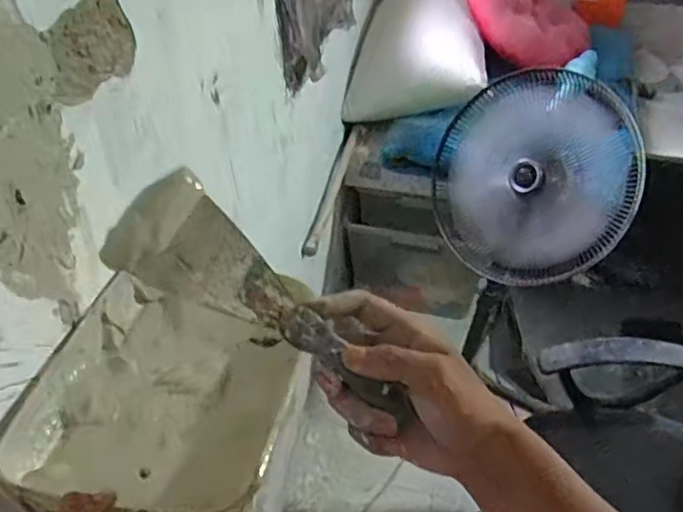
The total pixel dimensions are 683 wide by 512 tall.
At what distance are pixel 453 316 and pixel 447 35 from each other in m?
0.804

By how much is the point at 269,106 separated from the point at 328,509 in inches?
39.22

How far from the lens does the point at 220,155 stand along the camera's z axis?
77.1 centimetres

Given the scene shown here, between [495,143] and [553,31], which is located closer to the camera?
[495,143]

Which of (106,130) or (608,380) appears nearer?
(106,130)

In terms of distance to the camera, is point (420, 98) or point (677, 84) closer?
point (420, 98)

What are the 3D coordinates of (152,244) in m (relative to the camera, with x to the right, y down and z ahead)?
(-0.117, -0.007, 0.368)

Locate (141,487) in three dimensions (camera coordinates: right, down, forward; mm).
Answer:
(-148, 172, 441)

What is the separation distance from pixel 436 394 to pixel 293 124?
79.5 cm

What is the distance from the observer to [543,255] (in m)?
1.245

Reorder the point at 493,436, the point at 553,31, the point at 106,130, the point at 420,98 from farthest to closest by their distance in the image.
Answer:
the point at 553,31
the point at 420,98
the point at 106,130
the point at 493,436

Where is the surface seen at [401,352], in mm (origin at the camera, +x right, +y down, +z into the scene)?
(37, 60, 368)

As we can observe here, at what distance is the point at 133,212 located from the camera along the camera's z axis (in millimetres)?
368

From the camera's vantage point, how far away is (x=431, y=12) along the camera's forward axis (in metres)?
1.438

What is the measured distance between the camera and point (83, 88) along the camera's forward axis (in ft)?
1.599

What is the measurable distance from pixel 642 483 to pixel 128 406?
1.003 metres

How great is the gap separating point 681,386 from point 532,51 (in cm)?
84.6

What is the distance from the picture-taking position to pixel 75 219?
493 millimetres

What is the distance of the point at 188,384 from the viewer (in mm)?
532

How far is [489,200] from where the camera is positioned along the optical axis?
1.276 metres

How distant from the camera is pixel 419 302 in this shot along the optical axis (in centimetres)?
180.6

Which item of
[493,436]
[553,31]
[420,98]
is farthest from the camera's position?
[553,31]

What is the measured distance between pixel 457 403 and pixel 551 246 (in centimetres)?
95.6
